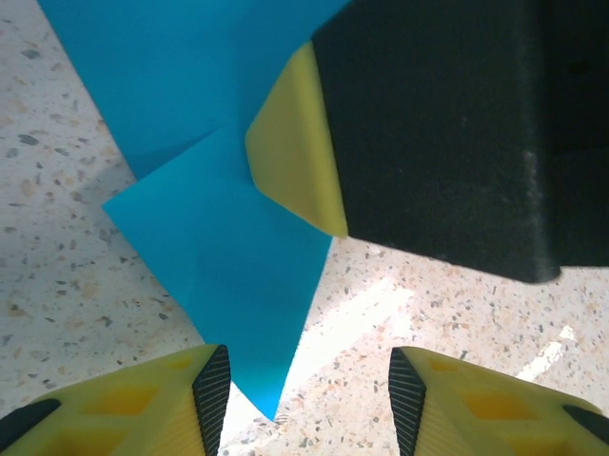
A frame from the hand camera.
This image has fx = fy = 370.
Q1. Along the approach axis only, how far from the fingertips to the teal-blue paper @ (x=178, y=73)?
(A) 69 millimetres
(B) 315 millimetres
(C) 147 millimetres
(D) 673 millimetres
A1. (A) 69 millimetres

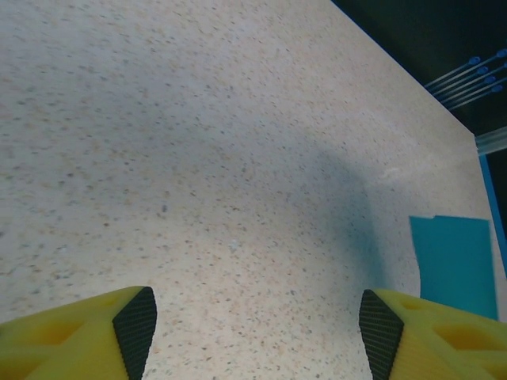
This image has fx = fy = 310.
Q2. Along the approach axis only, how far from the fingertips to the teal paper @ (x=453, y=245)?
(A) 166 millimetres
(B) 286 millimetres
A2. (A) 166 millimetres

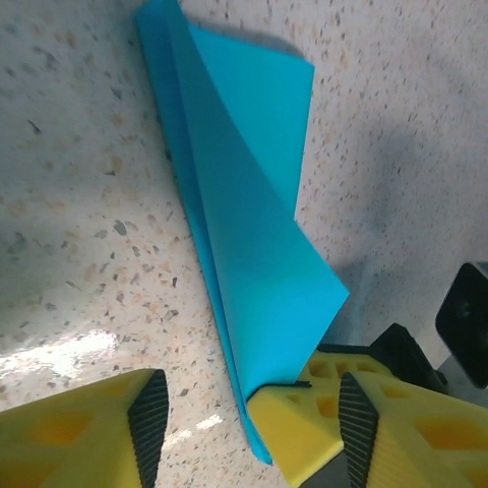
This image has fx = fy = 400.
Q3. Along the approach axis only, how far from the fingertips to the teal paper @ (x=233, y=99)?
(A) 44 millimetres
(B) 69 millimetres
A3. (B) 69 millimetres

